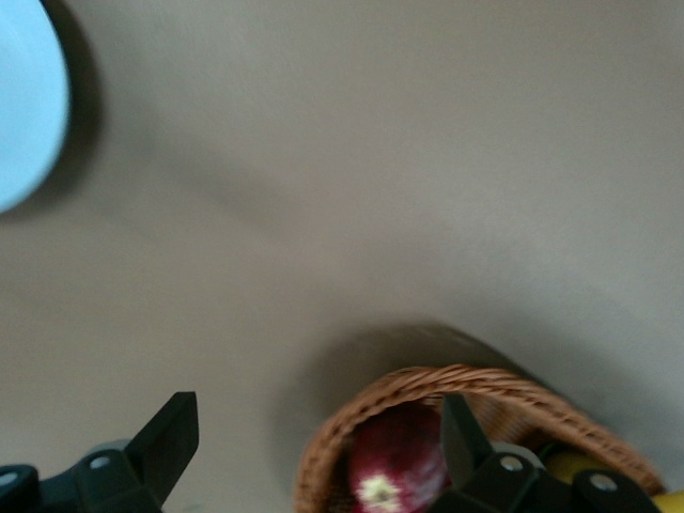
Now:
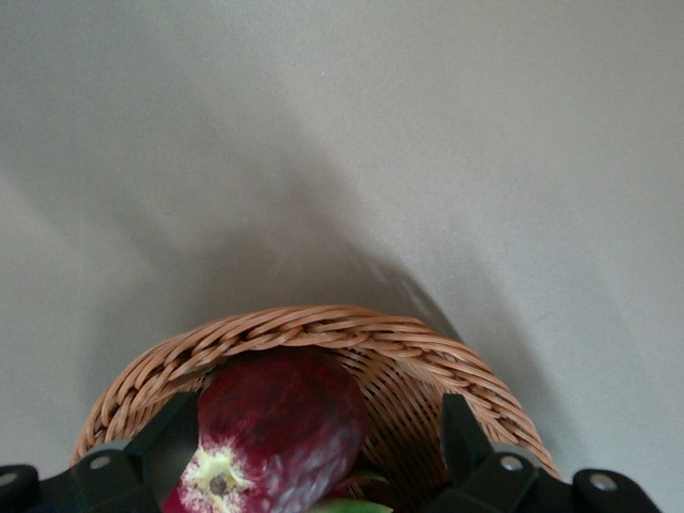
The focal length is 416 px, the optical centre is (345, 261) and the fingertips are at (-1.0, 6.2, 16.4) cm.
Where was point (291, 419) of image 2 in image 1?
[406, 448]
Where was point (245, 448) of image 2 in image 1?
[388, 472]
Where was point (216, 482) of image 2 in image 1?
[380, 495]
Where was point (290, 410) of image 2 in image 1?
[404, 444]
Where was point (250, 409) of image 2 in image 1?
[383, 449]
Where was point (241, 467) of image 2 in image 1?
[390, 483]
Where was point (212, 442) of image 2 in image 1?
[368, 475]
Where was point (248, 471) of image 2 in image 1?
[395, 484]
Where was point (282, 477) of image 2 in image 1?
[414, 481]
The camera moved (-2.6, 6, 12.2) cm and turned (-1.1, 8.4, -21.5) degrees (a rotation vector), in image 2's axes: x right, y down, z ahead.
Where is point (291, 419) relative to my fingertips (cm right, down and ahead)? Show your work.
In image 1: (406, 448)
Lens distortion: small, but there's too little parallax to triangulate reliably
Estimated depth ~ 17.6 cm
Right of the camera = (x - centre x) * depth / focal length = (291 - 345) * 17.6 / 416 = -2.3 cm
Down from the camera = (y - centre y) * depth / focal length = (419 - 261) * 17.6 / 416 = 6.7 cm
From the fingertips = (right, down, depth) - fingertips = (-2.3, 6.7, 17.6) - (-1.0, 6.2, 16.4) = (-1.3, 0.5, 1.2) cm
Between the fingers? maybe
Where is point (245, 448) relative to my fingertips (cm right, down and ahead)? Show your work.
In image 1: (388, 472)
Lens distortion: small
Without the rotation = (388, 472) rotated by (1.1, -8.4, 21.5) degrees = (249, 454)
Parallax in y = 454 - 448 = 6 px, too small to triangulate
Estimated depth ~ 16.9 cm
Right of the camera = (x - centre x) * depth / focal length = (245 - 345) * 16.9 / 416 = -4.1 cm
Down from the camera = (y - centre y) * depth / focal length = (448 - 261) * 16.9 / 416 = 7.6 cm
From the fingertips = (right, down, depth) - fingertips = (-4.1, 7.6, 16.9) - (-1.0, 6.2, 16.4) = (-3.1, 1.4, 0.5) cm
Between the fingers? maybe
